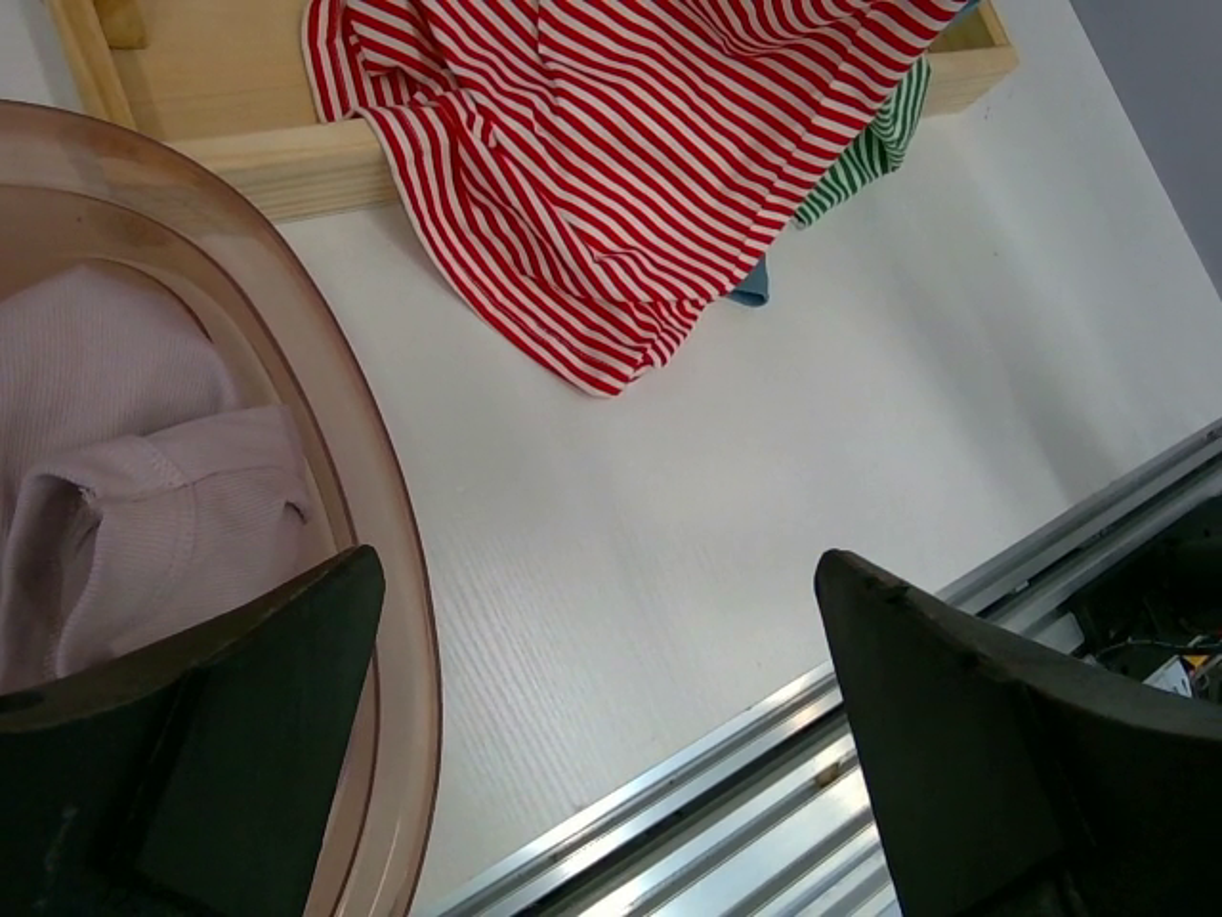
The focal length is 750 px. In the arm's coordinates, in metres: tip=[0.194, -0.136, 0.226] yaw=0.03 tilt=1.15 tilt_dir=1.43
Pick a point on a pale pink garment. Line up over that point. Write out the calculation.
Pale pink garment: at (134, 478)
Spot straight below the gripper: (439, 617)
Error right in the picture ≈ -0.108 m
Error up in the picture ≈ 0.031 m
Picture right, in the arm's axes = (cos(yaw), sin(yaw)) = (cos(0.03), sin(0.03)) = (1.000, 0.030)
Picture up, in the arm's axes = (-sin(yaw), cos(yaw)) = (-0.030, 1.000)
Move = error right · picture right + error up · picture up = -0.108 · (1.000, 0.030) + 0.031 · (-0.030, 1.000) = (-0.109, 0.028) m
Target = tip + move = (0.194, -0.136) + (-0.109, 0.028) = (0.085, -0.108) m
Length of the move = √((-0.109)² + 0.028²) = 0.113 m
Lined up before the move (within 0.02 m)? 0.113 ≥ 0.02, so no
